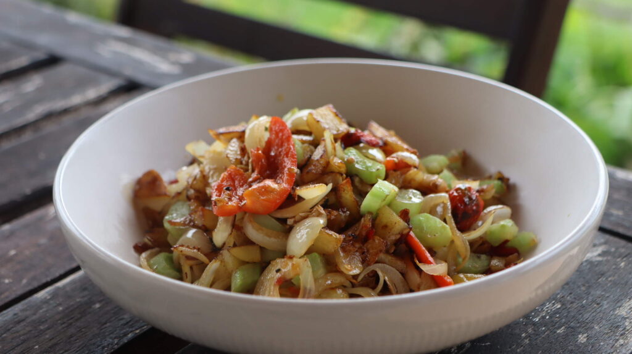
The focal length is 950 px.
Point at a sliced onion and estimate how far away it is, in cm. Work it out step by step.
Pixel: (300, 206)
Edges: (274, 217), (331, 189)
Size in pixels = sqrt((331 - 274)**2 + (217 - 189)**2) = 64 px
Real size ~ 2.2 cm
Depth = focal length * real size / size in pixels = 950 * 2.2 / 64 = 32.7 cm
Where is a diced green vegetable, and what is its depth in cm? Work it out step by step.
Pixel: (431, 230)
Edges: (411, 217), (449, 243)
Size in pixels = sqrt((449 - 411)**2 + (243 - 217)**2) = 46 px
Real size ~ 1.7 cm
Depth = focal length * real size / size in pixels = 950 * 1.7 / 46 = 35.1 cm
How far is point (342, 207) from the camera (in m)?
0.351
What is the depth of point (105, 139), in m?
0.389
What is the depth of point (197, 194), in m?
0.371
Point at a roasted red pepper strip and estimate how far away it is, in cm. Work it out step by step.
Pixel: (261, 178)
Edges: (225, 215), (292, 139)
Size in pixels = sqrt((292 - 225)**2 + (215 - 139)**2) = 101 px
Real size ~ 3.7 cm
Depth = focal length * real size / size in pixels = 950 * 3.7 / 101 = 34.8 cm
